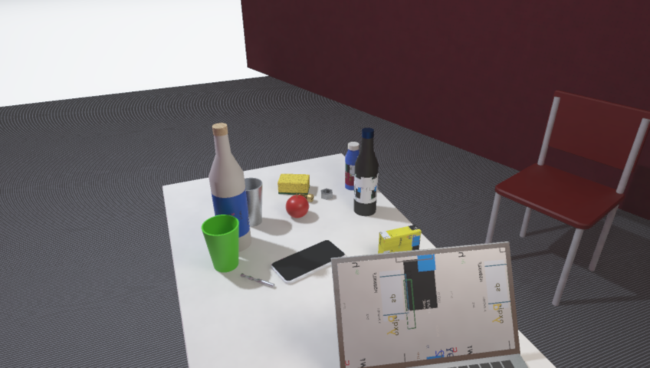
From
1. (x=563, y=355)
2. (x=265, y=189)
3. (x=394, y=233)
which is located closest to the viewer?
(x=394, y=233)

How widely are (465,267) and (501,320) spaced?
4.30 inches

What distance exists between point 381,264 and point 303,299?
228 millimetres

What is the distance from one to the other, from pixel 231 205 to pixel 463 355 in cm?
54.7

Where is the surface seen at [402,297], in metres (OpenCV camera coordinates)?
(0.131, 0.190, 0.741)

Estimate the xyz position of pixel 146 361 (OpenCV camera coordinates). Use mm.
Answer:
(-733, 727, 1804)

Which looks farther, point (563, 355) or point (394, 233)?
point (563, 355)

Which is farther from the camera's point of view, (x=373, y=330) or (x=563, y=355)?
(x=563, y=355)

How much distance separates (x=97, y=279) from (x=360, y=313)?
195.8 centimetres

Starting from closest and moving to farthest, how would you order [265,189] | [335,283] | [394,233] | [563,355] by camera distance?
[335,283]
[394,233]
[265,189]
[563,355]

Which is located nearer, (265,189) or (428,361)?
(428,361)

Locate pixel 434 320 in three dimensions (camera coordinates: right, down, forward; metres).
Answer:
(0.185, 0.231, 0.744)

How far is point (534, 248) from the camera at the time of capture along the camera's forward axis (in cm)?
242.5

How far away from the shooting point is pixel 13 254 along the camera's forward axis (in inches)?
95.47

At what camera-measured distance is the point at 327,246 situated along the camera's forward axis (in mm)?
1030

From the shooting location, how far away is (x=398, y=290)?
741 mm

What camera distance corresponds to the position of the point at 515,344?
29.80 inches

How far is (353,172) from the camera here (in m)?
1.241

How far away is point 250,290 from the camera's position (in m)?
0.916

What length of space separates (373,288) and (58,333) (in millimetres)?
1800

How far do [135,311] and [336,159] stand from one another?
4.217 feet

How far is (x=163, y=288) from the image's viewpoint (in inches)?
85.74

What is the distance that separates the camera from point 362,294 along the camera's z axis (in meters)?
0.734
